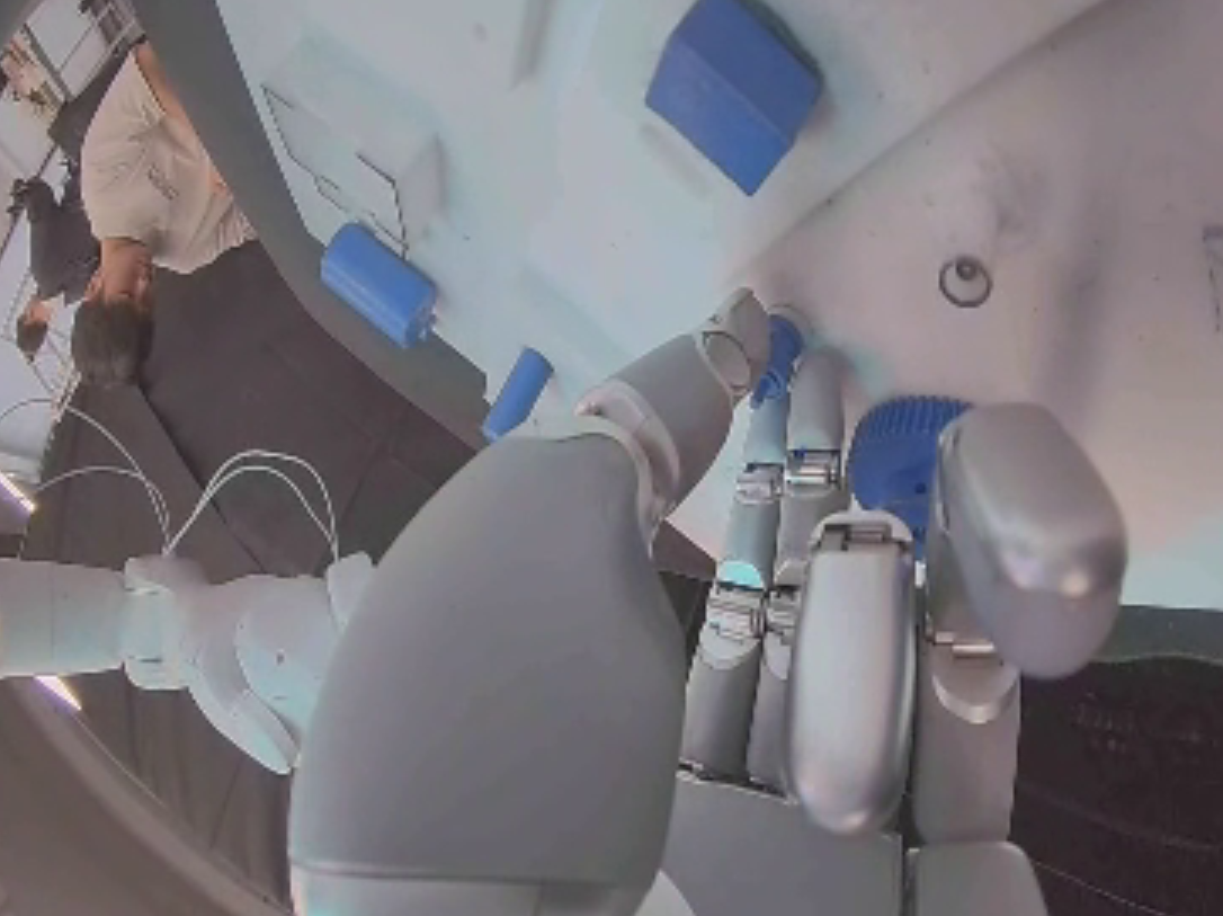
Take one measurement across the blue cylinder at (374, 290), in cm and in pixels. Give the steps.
Physical span ≈ 3.0 cm
Opposite edges: (359, 309), (401, 260)
Span in the image = √((401 − 359)² + (309 − 260)²) = 65 px
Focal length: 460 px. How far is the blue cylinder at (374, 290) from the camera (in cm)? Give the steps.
Distance = focal length × physical span / span in the image = 460 × 3.0 / 65 = 21.2 cm
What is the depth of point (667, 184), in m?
0.095
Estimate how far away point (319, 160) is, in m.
0.129
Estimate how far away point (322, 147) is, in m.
0.119
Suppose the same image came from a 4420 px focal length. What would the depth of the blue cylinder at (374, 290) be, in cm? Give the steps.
Distance = focal length × physical span / span in the image = 4420 × 3.0 / 65 = 204.0 cm
